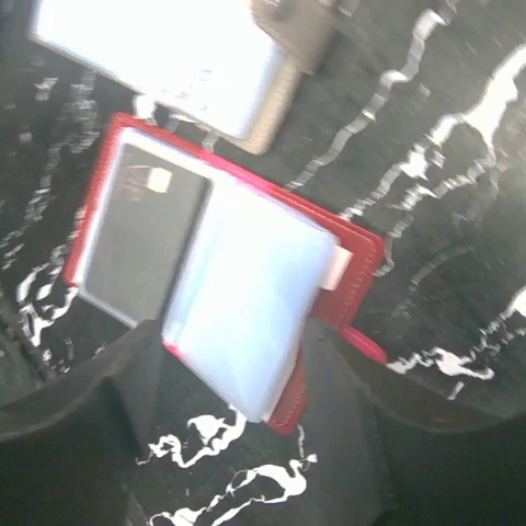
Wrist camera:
1. If you measured the black VIP card with a tape, what would you get along its longest side? I need it in centimeters.
8.7 cm
2. Find the distance between the black VIP card and the camera. I need it in centimeters.
23.8 cm
3. The red card holder at (338, 301) — depth? I need it in centimeters.
20.0 cm
